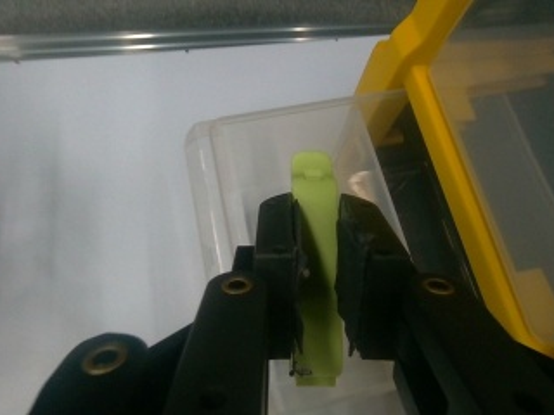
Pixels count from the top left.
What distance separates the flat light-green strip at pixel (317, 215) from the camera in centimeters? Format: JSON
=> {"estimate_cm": 9.2}
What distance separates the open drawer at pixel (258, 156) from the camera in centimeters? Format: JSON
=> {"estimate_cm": 17.0}
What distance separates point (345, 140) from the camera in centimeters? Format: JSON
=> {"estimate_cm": 17.7}
